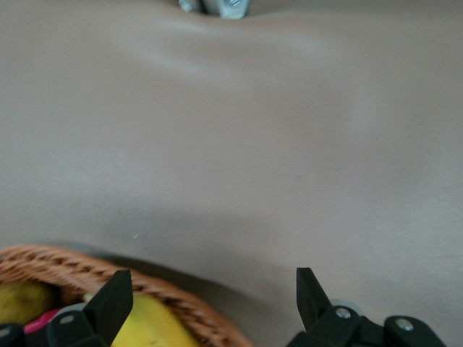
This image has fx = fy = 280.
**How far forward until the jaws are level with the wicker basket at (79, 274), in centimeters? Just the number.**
5.3

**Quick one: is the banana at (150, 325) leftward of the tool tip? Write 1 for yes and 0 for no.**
1

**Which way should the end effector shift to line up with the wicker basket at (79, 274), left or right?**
left

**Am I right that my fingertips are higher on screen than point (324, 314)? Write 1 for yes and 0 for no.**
1

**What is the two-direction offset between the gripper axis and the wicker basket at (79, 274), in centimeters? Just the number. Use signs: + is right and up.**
(-10.9, -2.5)

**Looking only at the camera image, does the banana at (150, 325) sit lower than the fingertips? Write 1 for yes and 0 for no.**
1

